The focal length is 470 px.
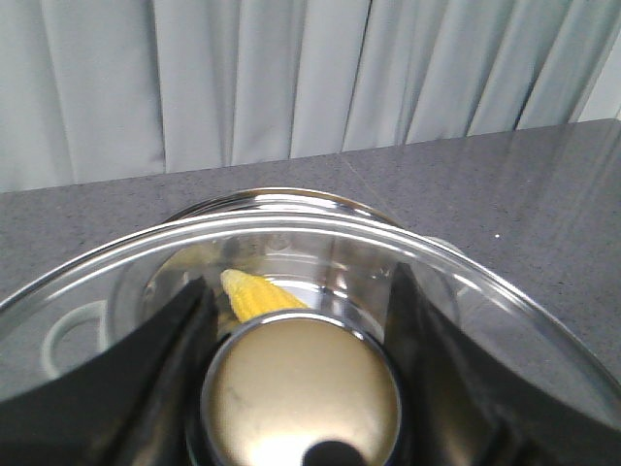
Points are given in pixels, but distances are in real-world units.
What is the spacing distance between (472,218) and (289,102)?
31.3 centimetres

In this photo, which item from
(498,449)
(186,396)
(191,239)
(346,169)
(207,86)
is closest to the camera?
(498,449)

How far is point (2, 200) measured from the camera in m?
0.594

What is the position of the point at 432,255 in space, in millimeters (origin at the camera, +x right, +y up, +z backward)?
(51, -19, -200)

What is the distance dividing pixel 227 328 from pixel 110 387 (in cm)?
11.2

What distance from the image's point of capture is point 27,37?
513 millimetres

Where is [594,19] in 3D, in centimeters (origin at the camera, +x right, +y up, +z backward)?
(50.2, 34.0, -85.0)

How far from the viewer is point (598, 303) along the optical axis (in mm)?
543

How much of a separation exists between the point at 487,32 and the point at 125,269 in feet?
2.432

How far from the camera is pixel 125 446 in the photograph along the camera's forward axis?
0.068 meters

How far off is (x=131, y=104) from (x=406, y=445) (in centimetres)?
59.3

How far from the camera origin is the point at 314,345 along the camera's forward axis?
102 millimetres

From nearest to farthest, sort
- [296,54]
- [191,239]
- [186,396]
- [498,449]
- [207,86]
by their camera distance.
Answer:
[498,449]
[186,396]
[191,239]
[207,86]
[296,54]

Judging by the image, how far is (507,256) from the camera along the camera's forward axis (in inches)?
23.62

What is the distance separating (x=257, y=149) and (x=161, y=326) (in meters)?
0.646

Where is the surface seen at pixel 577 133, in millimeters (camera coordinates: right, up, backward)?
(530, 155, -955)

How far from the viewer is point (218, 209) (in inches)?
15.28

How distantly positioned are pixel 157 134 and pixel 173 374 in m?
0.597

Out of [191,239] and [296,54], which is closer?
[191,239]

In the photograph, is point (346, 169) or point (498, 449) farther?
point (346, 169)

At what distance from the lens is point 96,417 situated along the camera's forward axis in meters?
0.065

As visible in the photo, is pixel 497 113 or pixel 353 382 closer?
pixel 353 382

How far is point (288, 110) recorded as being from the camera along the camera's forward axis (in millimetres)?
718
